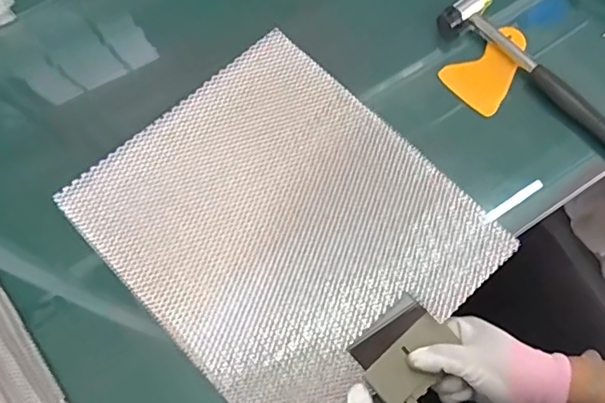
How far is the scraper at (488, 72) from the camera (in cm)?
54.9
